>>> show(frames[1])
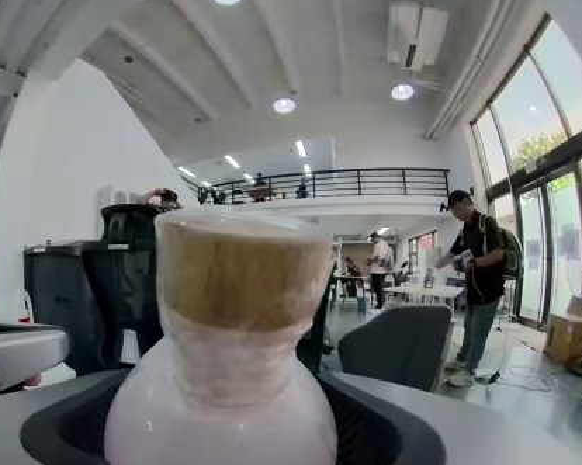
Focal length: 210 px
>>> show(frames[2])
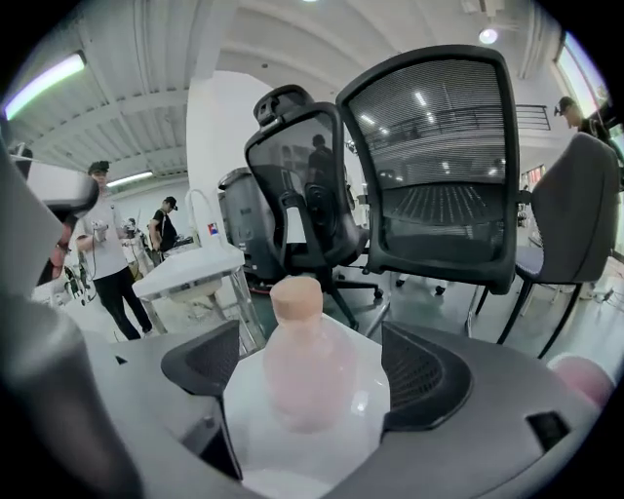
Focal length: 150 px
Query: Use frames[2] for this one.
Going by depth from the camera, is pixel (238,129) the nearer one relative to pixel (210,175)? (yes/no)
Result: No
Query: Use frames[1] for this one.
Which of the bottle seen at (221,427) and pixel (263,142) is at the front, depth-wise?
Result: The bottle seen at (221,427) is nearer.
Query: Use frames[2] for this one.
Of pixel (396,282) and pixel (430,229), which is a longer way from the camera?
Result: Pixel (396,282), I'd say.
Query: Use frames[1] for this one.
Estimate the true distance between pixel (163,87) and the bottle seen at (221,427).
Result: Approximately 617.4 centimeters.
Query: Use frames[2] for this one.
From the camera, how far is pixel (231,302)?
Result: It's roughly 118.4 centimeters from the lens.
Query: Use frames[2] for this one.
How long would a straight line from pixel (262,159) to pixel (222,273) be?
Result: 53.3 centimeters
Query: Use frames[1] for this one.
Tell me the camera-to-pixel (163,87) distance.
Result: I'd estimate 412.7 centimeters.
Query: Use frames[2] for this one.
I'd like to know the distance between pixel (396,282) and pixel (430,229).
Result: Approximately 80.6 centimeters.
